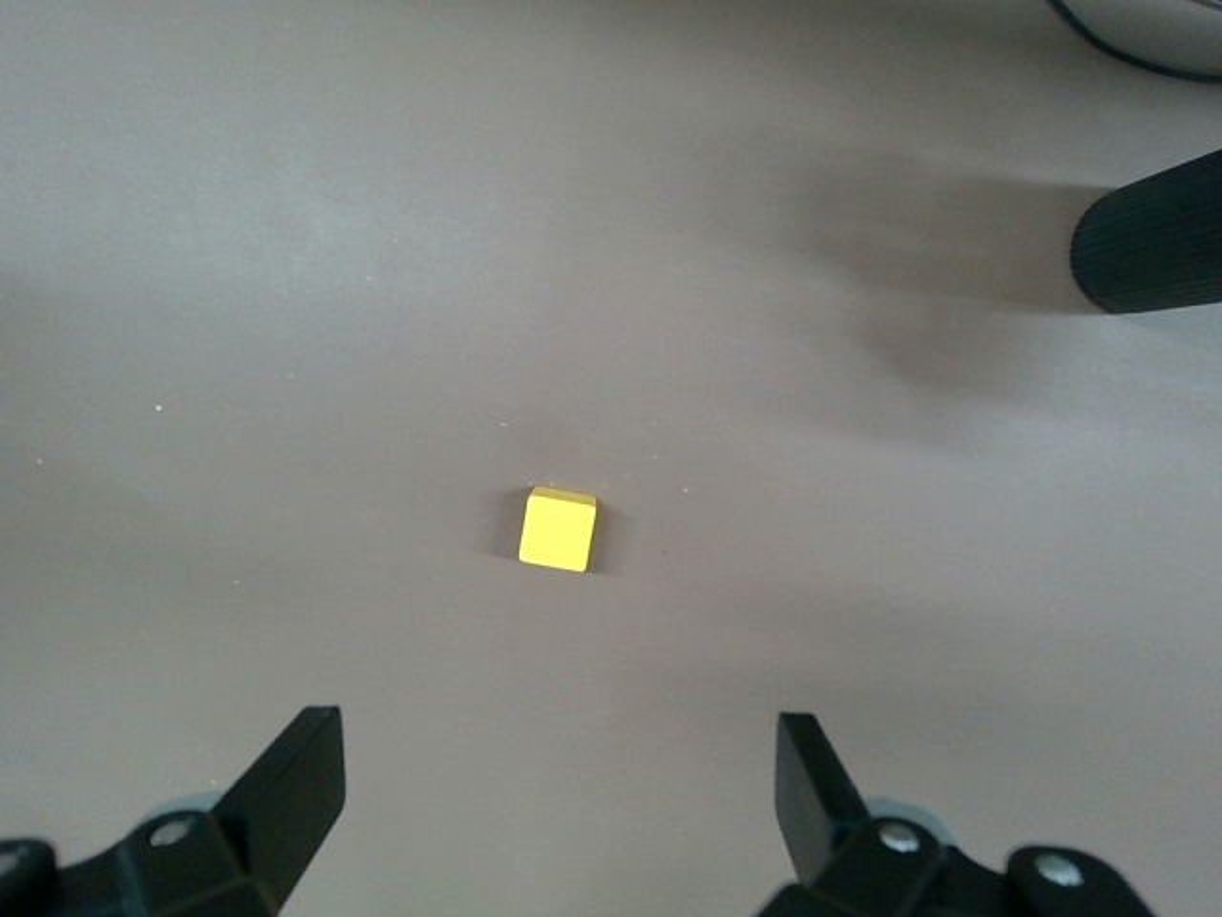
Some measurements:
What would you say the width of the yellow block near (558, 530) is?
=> around 5.0 cm
